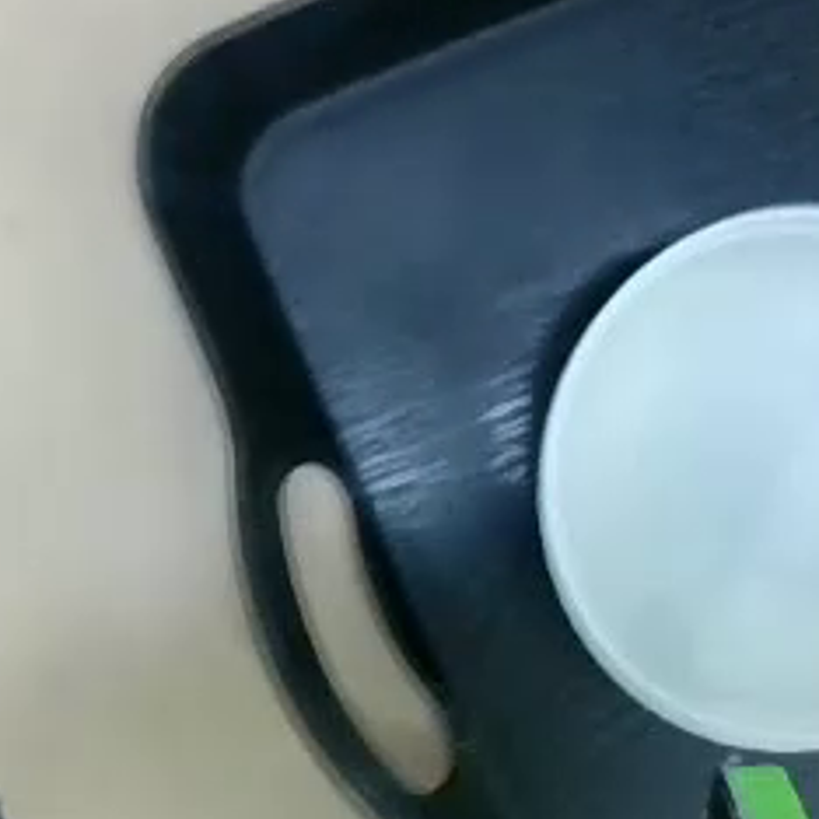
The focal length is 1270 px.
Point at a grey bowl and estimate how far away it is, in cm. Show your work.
Pixel: (799, 467)
Endpoints: (798, 204), (798, 750)
Span in the image = 750 - 204 = 546 px
Physical span ~ 11.7 cm
Depth = focal length * physical span / span in the image = 1270 * 11.7 / 546 = 27.2 cm
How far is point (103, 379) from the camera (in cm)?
31.3
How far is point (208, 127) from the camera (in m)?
0.295
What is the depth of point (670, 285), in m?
0.262
